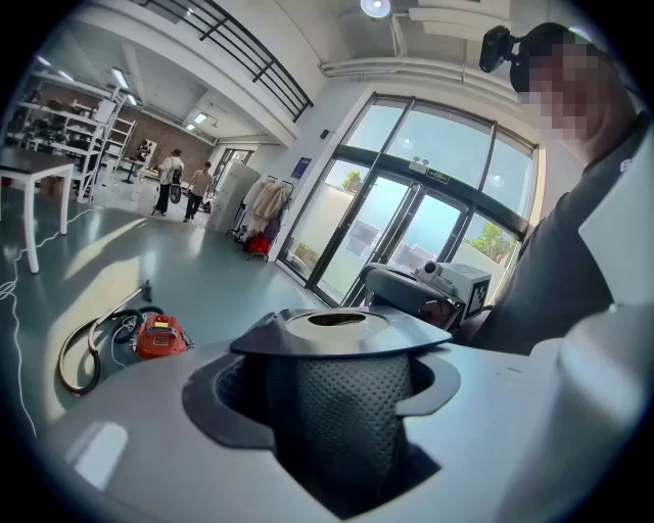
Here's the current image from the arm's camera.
Q1. hey which is further back, point (x=432, y=171) or point (x=336, y=168)
A1. point (x=336, y=168)

Q2. I wonder if point (x=426, y=157) is further away from the camera than point (x=225, y=283).
A2. yes

Q3. Say the depth of point (x=352, y=275).
A3. ~8.1 ft

